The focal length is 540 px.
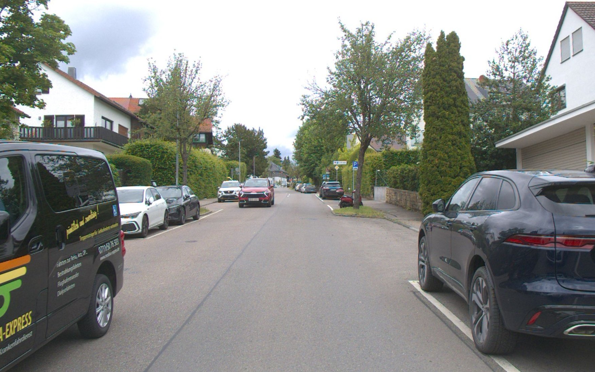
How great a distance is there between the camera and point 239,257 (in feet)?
36.3

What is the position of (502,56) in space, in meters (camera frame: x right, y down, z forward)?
(9.04, -5.43, 23.70)

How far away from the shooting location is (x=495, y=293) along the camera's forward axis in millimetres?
4783

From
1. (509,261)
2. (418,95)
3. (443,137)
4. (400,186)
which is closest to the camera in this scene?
(509,261)

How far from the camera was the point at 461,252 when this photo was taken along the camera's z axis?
6.09 m

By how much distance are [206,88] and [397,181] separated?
13.1 meters

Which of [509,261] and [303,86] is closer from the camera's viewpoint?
[509,261]

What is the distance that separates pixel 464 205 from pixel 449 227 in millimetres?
370

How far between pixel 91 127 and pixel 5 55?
89.8ft

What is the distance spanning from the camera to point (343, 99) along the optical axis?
1046 inches

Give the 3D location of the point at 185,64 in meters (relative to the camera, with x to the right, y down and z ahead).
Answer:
(-5.46, -5.63, 26.50)

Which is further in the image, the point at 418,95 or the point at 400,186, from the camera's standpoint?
the point at 400,186

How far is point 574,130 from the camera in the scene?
18.4 m

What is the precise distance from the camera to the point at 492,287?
4.96 meters

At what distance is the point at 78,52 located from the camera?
1833 cm

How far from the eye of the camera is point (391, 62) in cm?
2377

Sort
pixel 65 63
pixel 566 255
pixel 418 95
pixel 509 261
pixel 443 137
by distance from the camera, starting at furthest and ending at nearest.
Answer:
1. pixel 418 95
2. pixel 443 137
3. pixel 65 63
4. pixel 509 261
5. pixel 566 255

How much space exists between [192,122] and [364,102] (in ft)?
26.8

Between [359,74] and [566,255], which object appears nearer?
[566,255]

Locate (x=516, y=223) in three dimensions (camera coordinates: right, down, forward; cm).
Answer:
(181, 30, 446)

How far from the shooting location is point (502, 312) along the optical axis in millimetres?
4707

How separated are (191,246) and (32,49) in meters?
8.43

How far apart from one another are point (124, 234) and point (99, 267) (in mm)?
829
